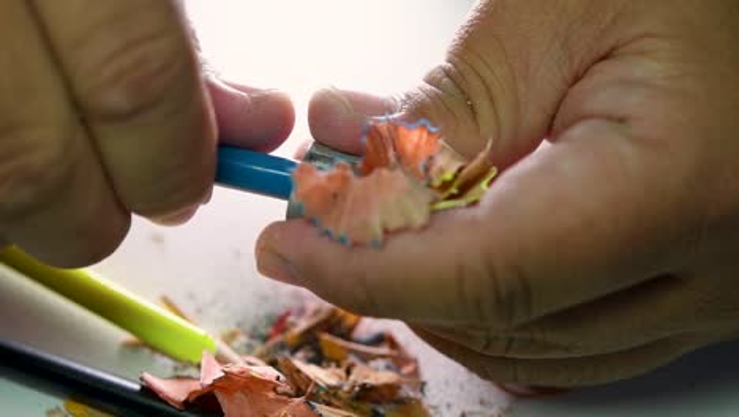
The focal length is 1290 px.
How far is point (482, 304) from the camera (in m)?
0.211
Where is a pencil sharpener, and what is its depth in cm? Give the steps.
Location: (322, 165)
Edges: (286, 217), (335, 150)
Apparent span = √((335 − 286)² + (217 − 150)²) = 83 px
Real span ≈ 1.5 cm
Distance = focal length × real span / apparent span = 1290 × 1.5 / 83 = 23.3 cm
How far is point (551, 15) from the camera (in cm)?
24.3
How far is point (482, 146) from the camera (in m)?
0.242
